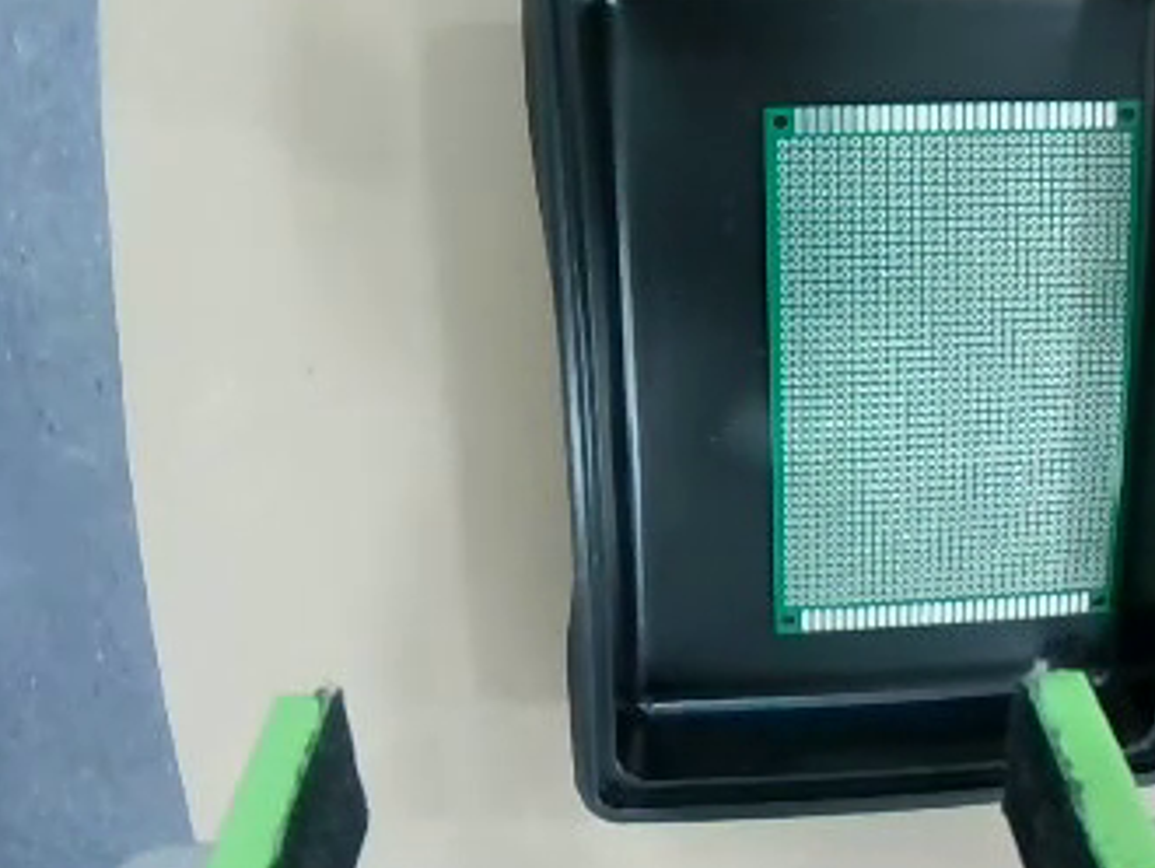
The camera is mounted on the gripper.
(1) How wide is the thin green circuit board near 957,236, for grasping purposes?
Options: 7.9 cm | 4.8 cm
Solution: 7.9 cm
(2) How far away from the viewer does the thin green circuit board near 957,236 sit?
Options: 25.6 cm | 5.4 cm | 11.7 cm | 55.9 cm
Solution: 25.6 cm
